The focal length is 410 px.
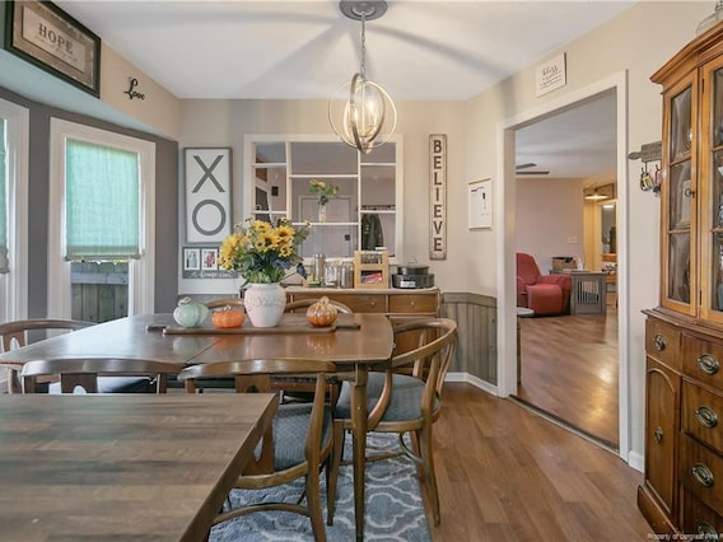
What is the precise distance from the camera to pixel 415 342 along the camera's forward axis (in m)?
3.43

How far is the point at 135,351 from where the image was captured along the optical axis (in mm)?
1632

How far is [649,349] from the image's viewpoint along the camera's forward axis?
5.87 ft

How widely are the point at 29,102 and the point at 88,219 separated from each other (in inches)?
32.9

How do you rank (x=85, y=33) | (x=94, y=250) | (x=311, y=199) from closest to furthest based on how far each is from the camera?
(x=85, y=33)
(x=94, y=250)
(x=311, y=199)

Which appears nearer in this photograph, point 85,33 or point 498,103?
point 85,33

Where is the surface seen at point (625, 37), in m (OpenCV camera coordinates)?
(1.56, -1.38, 2.35)

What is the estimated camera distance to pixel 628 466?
7.40 feet

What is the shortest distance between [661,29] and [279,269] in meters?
2.41

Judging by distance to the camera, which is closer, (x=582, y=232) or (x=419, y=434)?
(x=419, y=434)

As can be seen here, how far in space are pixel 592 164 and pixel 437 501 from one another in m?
6.83

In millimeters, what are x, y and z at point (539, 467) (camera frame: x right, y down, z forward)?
(1000, 1105, 2250)

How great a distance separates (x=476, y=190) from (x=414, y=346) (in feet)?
4.97

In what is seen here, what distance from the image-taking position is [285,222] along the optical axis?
2.20 m

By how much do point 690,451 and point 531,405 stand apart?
67.1 inches

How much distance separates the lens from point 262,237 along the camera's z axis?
2.00 metres

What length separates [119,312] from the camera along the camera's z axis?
11.6 feet

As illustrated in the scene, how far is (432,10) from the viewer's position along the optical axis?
239cm

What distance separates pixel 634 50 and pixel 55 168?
12.4 feet

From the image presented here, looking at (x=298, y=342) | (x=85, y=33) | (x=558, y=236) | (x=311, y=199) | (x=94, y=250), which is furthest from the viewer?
(x=558, y=236)

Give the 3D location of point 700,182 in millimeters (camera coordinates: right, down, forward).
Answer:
(1286, -335, 1493)

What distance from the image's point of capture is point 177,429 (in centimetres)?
81

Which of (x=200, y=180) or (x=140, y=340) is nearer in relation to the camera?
(x=140, y=340)
